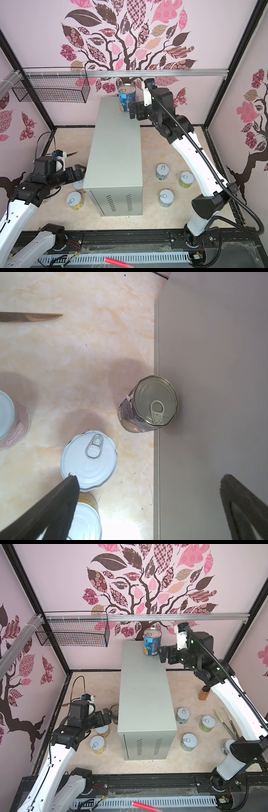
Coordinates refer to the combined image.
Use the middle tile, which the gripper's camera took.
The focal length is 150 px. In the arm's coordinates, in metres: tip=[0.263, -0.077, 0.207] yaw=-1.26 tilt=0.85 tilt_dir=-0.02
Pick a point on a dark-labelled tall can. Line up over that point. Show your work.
Dark-labelled tall can: pixel (150, 404)
Where the gripper would land: (112, 467)
Gap right in the image ≈ 0.041 m
Gap up in the image ≈ 0.080 m
Image right, in the arm's axes = (cos(yaw), sin(yaw)) = (cos(-1.26), sin(-1.26)) = (0.306, -0.952)
Image up, in the arm's axes = (-sin(yaw), cos(yaw)) = (0.952, 0.306)
Move = gap right · image right + gap up · image up = 0.041 · (0.306, -0.952) + 0.080 · (0.952, 0.306) = (0.089, -0.015) m
New position = tip + move = (0.263, -0.077) + (0.089, -0.015) = (0.352, -0.092) m
Length of the move = √(0.089² + (-0.015)²) = 0.090 m
Lined up already (within 0.02 m)? 0.090 ≥ 0.02, so no
